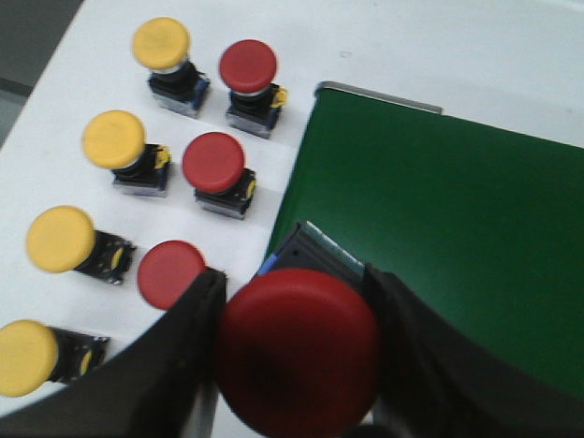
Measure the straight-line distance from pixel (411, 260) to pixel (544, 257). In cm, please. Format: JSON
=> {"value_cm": 7.3}
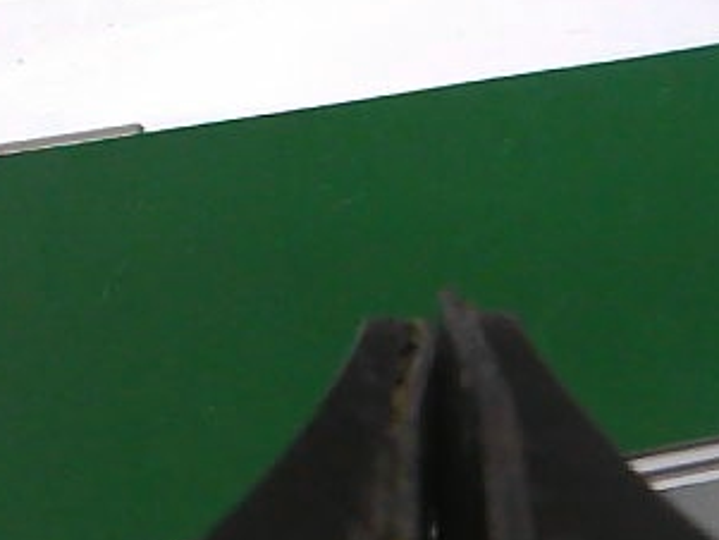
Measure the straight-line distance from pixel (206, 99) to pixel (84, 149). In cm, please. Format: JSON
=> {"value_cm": 11.8}
